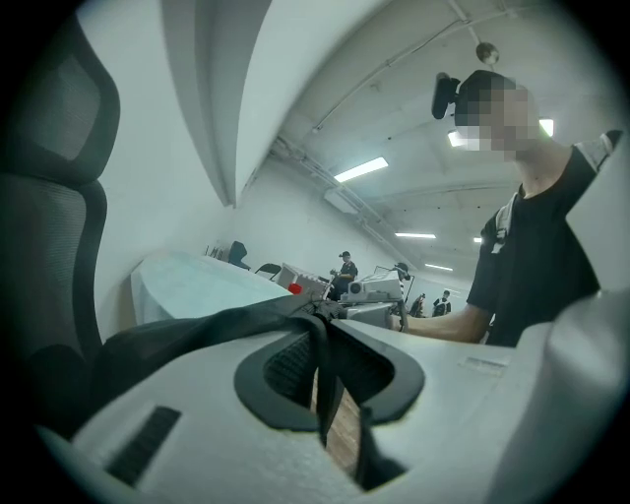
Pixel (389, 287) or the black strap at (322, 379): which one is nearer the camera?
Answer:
the black strap at (322, 379)
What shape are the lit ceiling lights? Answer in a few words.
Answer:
Long, thin rectangles
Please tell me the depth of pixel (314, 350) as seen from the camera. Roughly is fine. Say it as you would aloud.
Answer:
nine centimetres
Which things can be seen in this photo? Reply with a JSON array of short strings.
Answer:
["person in a black T-shirt", "black mesh chair", "ceiling lights", "white walls", "people in the background", "light-coloured table", "small red object", "white surface with black-rimmed opening"]
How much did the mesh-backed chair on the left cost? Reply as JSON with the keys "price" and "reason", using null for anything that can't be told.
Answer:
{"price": null, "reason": "The photo shows no price for the chair, so its cost can't be told."}
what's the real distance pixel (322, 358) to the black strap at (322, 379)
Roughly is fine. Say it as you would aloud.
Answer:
two centimetres
